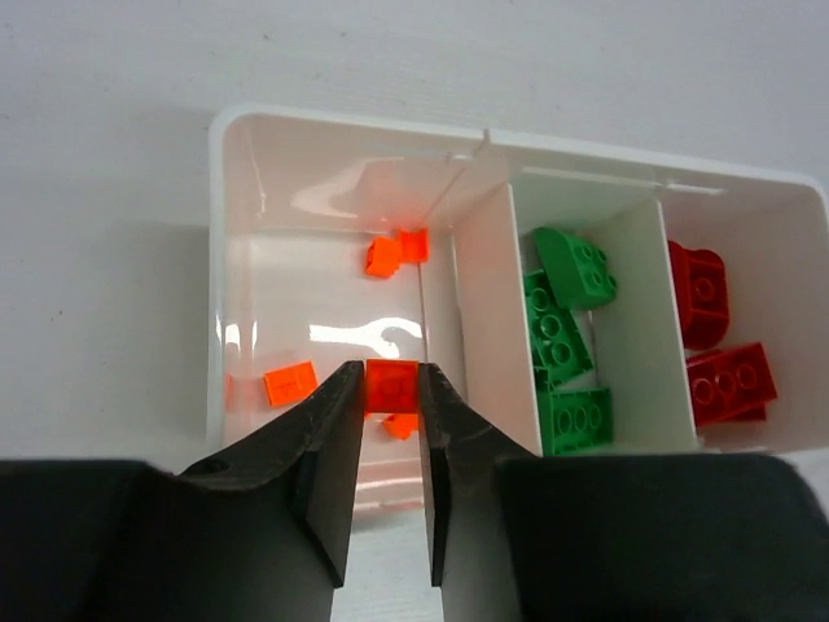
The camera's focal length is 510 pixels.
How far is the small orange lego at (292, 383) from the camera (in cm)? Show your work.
True size: about 2.4 cm
Endpoints: (266, 391), (317, 377)
Size in pixels = sqrt((317 - 266)^2 + (391 - 377)^2) = 53 px
Distance from the camera = focal length * true size / size in pixels = 510 * 2.4 / 53 = 23.1 cm
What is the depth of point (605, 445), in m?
0.279
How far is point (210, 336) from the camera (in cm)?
15.4
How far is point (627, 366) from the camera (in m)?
0.275
